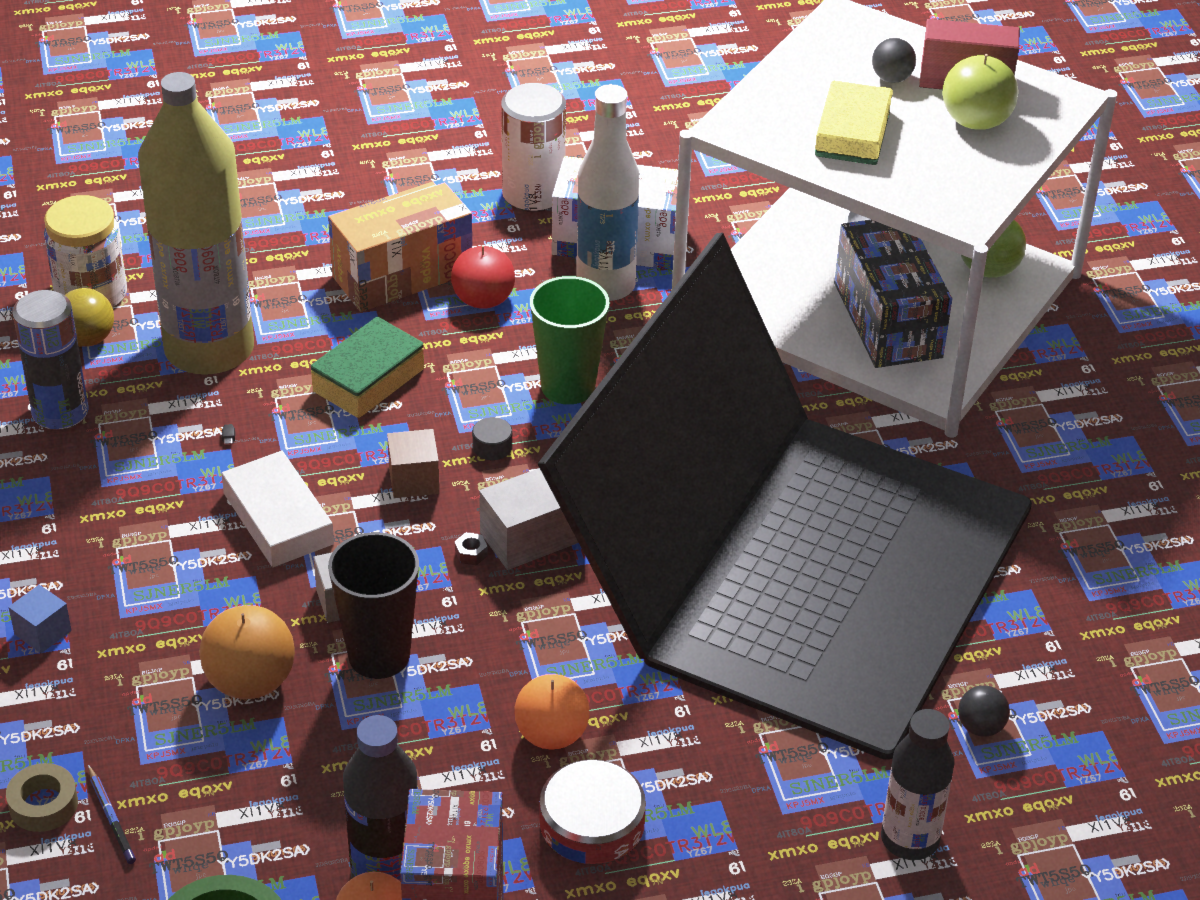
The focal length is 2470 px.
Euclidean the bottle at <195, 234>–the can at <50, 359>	0.6 ft
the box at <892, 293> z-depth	7.7 ft
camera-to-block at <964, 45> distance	7.6 ft
